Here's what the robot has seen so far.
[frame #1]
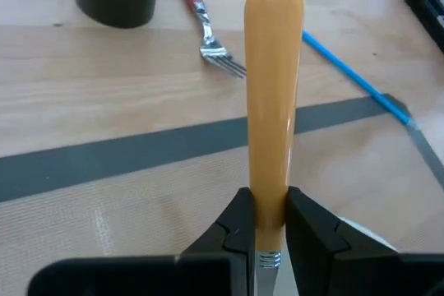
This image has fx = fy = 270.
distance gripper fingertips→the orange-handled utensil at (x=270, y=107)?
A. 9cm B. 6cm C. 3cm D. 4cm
D. 4cm
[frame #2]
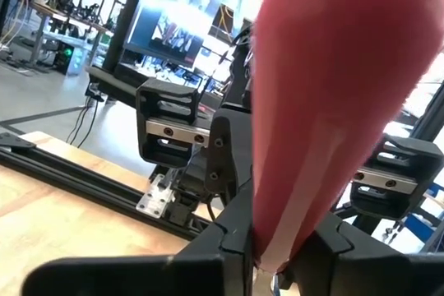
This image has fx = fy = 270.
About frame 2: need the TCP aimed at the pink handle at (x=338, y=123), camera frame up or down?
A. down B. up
B. up
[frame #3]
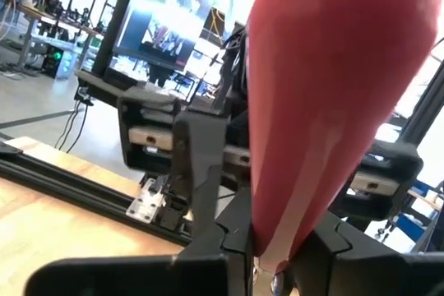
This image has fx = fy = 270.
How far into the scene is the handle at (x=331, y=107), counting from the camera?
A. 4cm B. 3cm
A. 4cm
